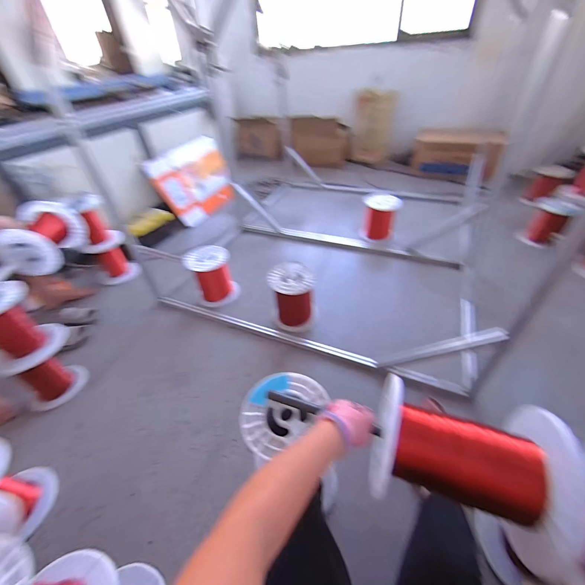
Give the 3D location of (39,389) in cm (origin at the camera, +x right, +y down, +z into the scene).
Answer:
(-93.3, 35.8, 102.6)

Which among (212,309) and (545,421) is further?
(212,309)

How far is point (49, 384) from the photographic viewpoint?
1.034m

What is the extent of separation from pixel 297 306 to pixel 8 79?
1.754 meters

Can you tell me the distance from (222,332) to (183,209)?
3.701ft

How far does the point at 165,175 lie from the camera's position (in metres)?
1.788

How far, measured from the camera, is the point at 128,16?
172.8 centimetres

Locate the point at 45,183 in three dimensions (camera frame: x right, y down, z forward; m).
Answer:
(-1.249, -0.550, 1.408)

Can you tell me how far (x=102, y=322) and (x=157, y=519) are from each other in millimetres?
899

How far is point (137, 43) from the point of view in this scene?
1.830m

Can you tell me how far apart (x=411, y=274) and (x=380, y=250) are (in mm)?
235

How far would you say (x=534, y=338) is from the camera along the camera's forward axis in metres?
1.245

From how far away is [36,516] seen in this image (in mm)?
766

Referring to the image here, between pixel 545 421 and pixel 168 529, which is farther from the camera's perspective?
pixel 168 529

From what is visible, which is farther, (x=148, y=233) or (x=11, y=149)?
(x=148, y=233)

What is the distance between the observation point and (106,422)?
37.99 inches

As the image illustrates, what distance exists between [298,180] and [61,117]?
1.529m

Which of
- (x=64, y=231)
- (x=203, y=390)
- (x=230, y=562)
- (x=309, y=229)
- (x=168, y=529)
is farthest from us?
(x=309, y=229)

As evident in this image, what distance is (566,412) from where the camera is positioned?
1151 mm

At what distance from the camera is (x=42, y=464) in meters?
0.850

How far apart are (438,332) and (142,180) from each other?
1.972 m

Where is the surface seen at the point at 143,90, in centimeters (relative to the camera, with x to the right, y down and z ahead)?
(-99.3, -135.0, 185.8)

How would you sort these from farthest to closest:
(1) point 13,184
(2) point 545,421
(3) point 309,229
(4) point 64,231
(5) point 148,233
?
(3) point 309,229
(5) point 148,233
(1) point 13,184
(4) point 64,231
(2) point 545,421
